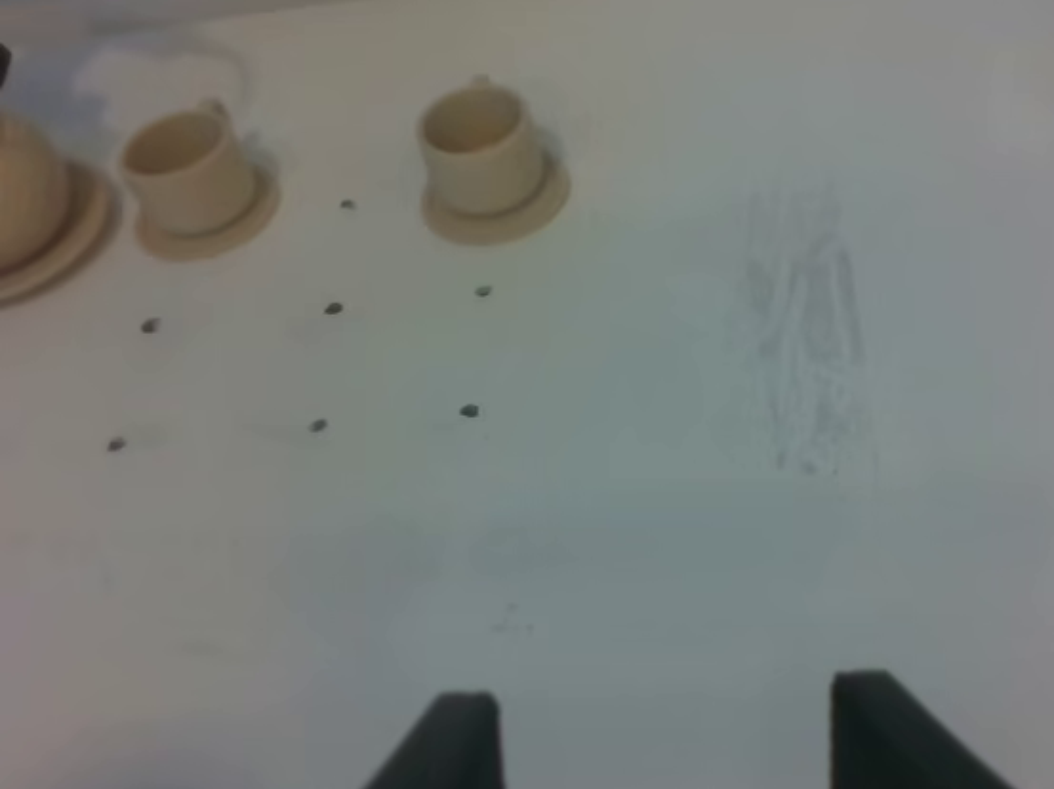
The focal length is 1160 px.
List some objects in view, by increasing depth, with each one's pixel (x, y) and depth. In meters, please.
- beige cup: [189, 176], 0.546 m
- beige cup: [481, 147], 0.555 m
- beige plate: [553, 195], 0.557 m
- beige teapot: [35, 202], 0.572 m
- beige saucer: [155, 241], 0.581 m
- beige saucer: [90, 204], 0.605 m

